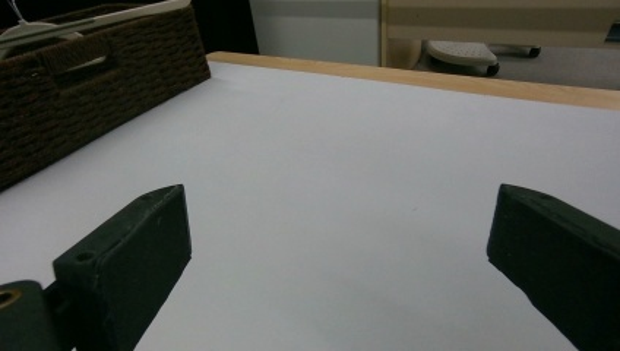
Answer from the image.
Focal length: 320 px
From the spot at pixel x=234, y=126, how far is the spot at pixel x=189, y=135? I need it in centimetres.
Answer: 6.0 cm.
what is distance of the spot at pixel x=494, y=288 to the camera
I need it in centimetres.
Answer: 20.4 cm.
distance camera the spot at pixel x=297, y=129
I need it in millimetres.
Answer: 389 mm.
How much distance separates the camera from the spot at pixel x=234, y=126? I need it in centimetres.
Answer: 41.7 cm.
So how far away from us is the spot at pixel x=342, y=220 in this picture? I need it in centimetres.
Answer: 26.8 cm.
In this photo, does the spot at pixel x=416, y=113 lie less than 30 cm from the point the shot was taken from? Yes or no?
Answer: No.
